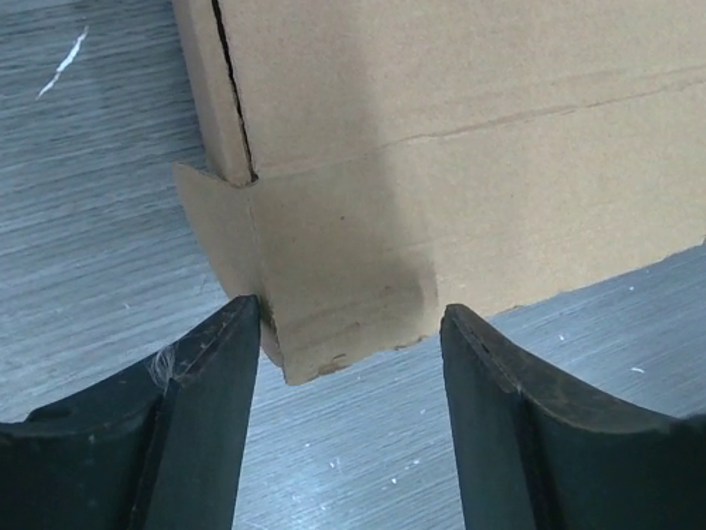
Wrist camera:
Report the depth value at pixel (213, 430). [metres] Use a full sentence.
Pixel (213, 430) sits 0.104 metres from the camera.
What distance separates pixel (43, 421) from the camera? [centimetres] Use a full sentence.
Measured from the camera, pixel (43, 421) is 6.8 centimetres away.
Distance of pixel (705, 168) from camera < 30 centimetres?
yes
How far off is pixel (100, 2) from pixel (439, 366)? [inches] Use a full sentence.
Going straight from pixel (439, 366) to pixel (100, 2) covers 7.4 inches.
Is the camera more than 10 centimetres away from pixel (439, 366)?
yes
